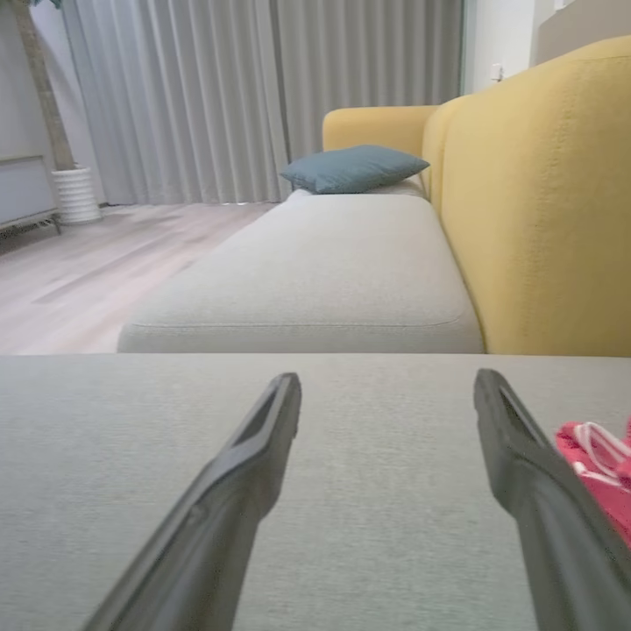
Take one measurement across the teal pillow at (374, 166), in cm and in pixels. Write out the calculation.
Actual span ≈ 53.9 cm
Endpoints: (290, 181), (421, 158)
Apparent span = √((421 − 290)² + (181 − 158)²) = 133 px
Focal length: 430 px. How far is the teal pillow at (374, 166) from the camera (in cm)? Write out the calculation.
Distance = focal length × actual span / apparent span = 430 × 53.9 / 133 = 174.3 cm
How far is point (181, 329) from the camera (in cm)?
62.6
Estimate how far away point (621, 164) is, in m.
0.45
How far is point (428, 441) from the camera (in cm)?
30.7
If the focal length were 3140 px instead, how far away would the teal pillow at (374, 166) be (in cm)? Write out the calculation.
Distance = focal length × actual span / apparent span = 3140 × 53.9 / 133 = 1272.5 cm
